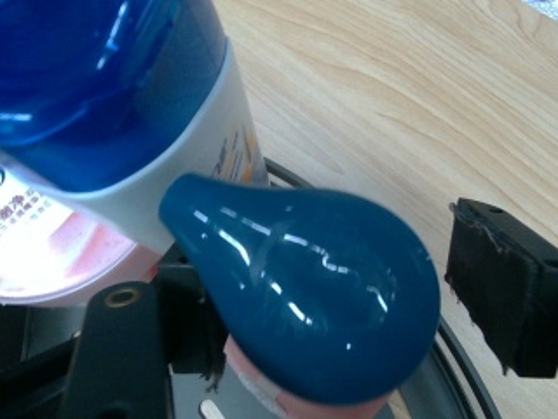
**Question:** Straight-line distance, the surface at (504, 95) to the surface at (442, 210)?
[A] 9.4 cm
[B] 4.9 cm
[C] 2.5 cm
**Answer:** [A]

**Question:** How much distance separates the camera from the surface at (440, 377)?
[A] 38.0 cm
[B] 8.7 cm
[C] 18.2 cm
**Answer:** [C]

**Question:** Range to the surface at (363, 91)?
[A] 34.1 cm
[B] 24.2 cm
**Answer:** [B]

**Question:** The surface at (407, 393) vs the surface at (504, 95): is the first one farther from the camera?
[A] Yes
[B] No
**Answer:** [B]

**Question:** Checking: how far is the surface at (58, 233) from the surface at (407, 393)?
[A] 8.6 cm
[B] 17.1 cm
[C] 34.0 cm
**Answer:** [B]

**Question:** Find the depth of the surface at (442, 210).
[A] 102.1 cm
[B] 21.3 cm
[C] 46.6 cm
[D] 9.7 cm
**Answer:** [B]

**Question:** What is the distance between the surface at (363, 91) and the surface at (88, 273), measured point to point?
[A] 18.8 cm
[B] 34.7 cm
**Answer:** [A]

